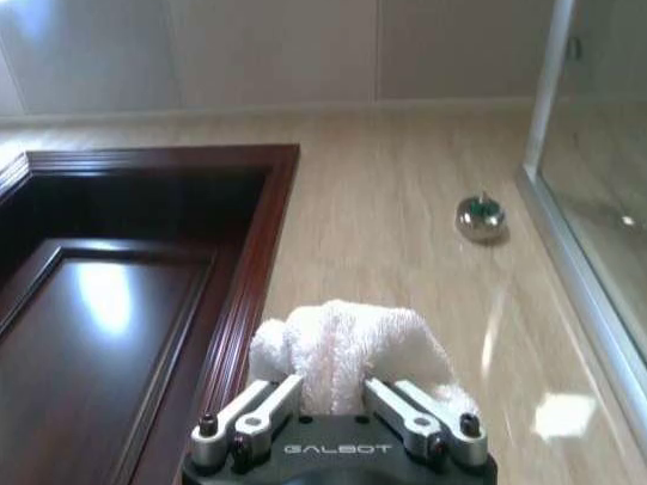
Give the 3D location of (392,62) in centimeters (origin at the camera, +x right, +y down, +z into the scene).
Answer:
(20.4, -40.3, 116.8)

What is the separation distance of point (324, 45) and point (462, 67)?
40.6 cm

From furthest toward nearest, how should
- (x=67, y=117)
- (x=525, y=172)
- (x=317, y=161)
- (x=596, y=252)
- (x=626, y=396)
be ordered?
(x=67, y=117) → (x=317, y=161) → (x=525, y=172) → (x=596, y=252) → (x=626, y=396)

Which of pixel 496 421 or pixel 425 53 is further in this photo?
pixel 425 53

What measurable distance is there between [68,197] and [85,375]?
522mm

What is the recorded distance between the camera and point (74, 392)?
73.2 cm

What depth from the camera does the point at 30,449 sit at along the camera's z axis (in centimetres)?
66.1

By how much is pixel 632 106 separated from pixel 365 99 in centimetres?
70.9

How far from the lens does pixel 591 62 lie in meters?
0.725

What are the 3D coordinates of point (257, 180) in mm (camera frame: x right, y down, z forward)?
(-176, -124, 1025)

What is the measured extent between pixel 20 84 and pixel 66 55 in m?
0.223

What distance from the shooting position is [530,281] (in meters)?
0.708

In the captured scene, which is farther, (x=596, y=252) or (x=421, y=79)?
(x=421, y=79)

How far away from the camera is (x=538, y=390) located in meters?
0.567

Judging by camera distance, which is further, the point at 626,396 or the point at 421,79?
the point at 421,79

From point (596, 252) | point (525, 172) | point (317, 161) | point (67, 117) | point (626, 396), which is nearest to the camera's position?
point (626, 396)

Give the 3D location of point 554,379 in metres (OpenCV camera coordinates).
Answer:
(0.333, 0.149, 0.577)

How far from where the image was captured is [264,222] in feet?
2.787

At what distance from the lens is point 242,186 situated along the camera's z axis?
40.62 inches

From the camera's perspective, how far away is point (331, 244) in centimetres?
81.2

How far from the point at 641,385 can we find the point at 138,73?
138.4 centimetres

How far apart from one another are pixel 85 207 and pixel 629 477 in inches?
49.73

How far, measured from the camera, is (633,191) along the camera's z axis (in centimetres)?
63.7
